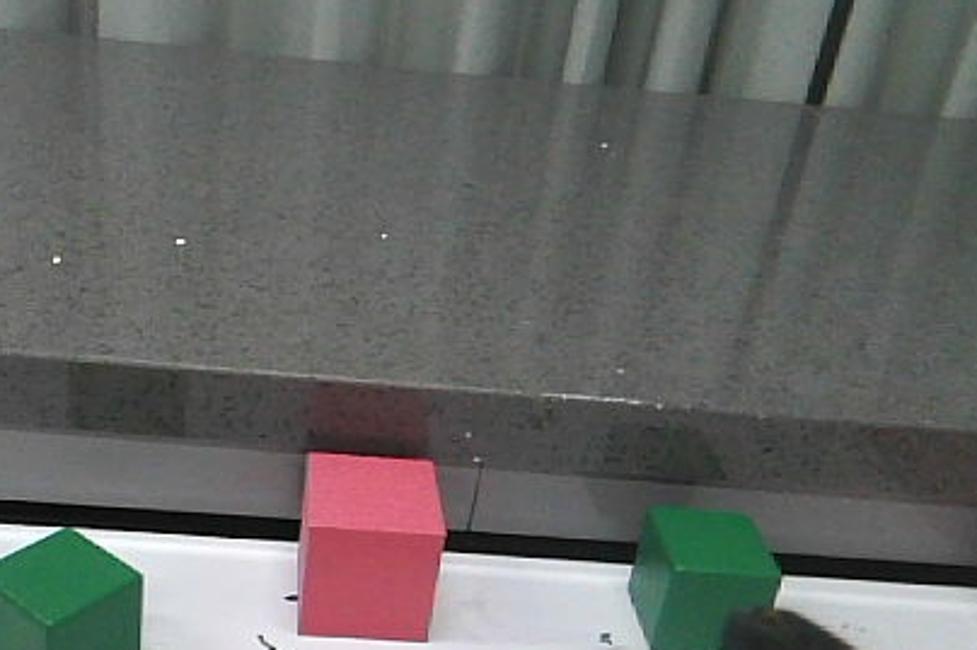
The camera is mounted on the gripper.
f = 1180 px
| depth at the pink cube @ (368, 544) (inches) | 20 |
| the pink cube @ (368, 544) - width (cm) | 6 |
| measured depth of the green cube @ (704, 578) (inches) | 20 |
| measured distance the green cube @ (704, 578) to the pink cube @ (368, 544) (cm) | 15 |
